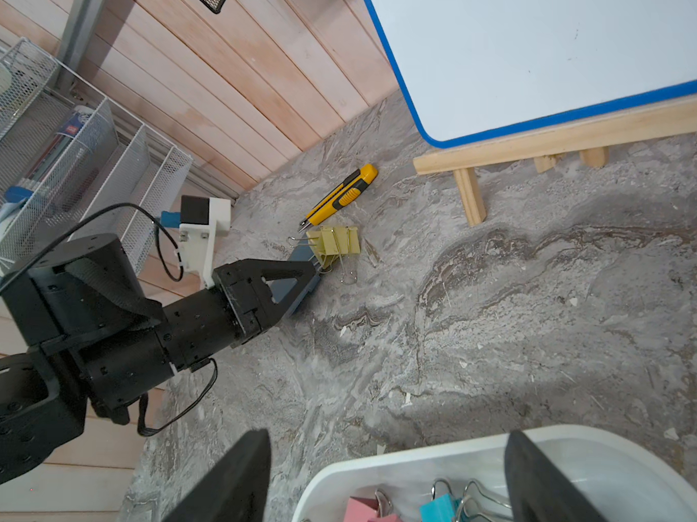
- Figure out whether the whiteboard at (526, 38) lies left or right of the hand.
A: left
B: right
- B
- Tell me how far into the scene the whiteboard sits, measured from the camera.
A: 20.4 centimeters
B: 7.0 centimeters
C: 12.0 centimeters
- A
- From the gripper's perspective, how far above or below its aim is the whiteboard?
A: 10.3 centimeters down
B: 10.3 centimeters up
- B
